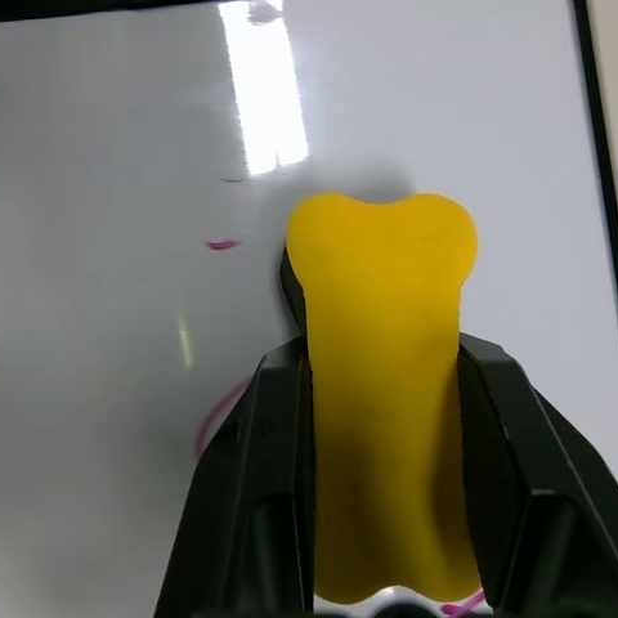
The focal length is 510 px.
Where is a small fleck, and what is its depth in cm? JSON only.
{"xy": [220, 245], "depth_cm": 10.6}
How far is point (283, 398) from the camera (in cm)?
7.4
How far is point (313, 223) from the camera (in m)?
0.086
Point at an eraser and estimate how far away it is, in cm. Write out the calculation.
Pixel: (383, 386)
Edge pixels: (381, 203), (384, 587)
Size in pixels = √((384 − 381)² + (587 − 203)²) = 384 px
Physical size ≈ 6.4 cm
Distance from the camera = focal length × physical size / size in pixels = 510 × 6.4 / 384 = 8.5 cm
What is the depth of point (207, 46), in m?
0.101
